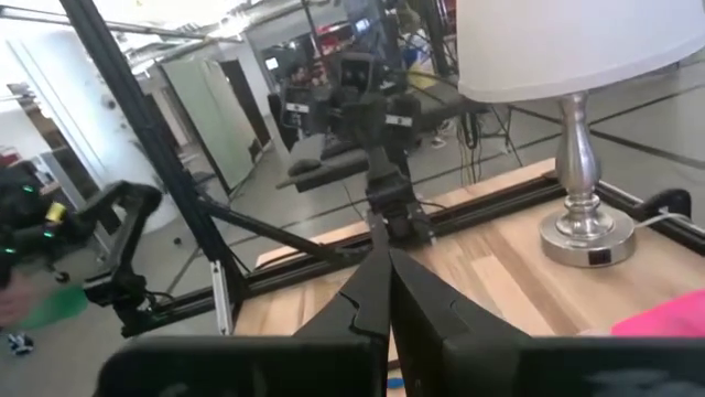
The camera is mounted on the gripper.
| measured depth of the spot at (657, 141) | 2.538 m |
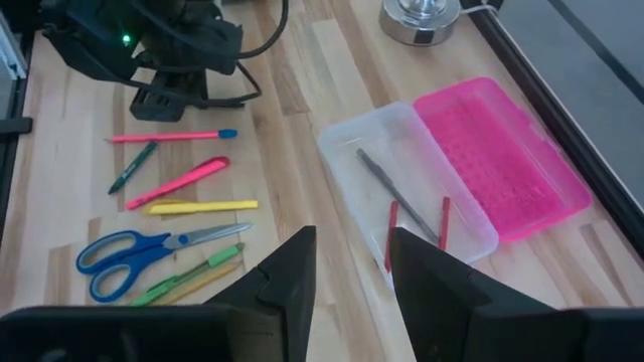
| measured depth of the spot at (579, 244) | 0.388 m |
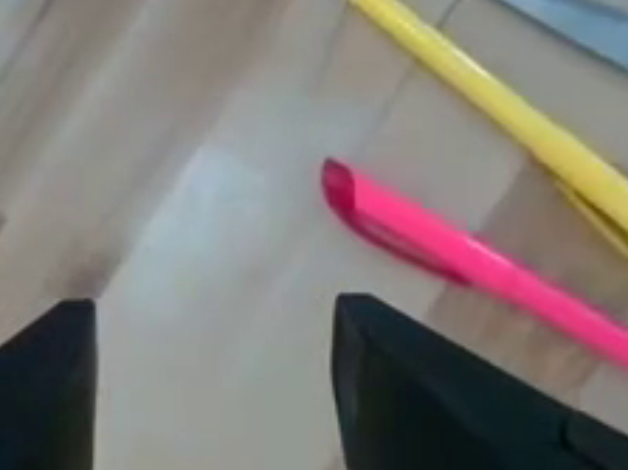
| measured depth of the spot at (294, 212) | 0.291 m |
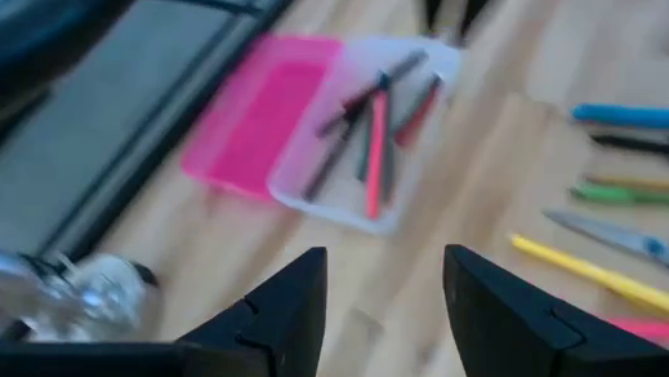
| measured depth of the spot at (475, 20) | 0.252 m |
